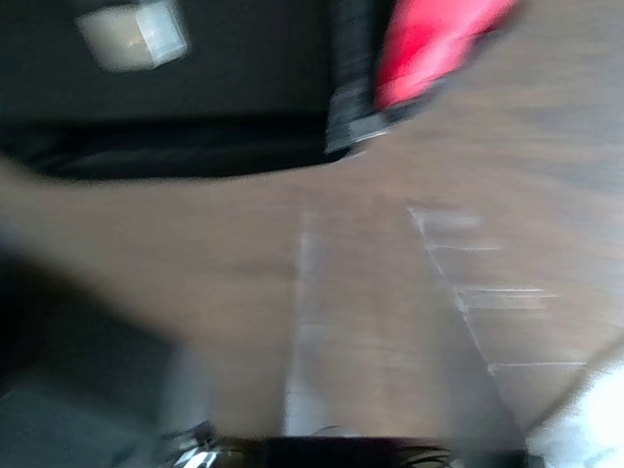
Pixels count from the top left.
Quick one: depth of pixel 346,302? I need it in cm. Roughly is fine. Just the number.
57
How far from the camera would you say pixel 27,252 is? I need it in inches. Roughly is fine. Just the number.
20
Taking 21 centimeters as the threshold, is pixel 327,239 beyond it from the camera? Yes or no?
Yes
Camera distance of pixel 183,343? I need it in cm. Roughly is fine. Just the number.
64
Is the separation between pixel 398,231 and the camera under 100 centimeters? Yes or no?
Yes
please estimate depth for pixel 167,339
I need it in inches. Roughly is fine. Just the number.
24
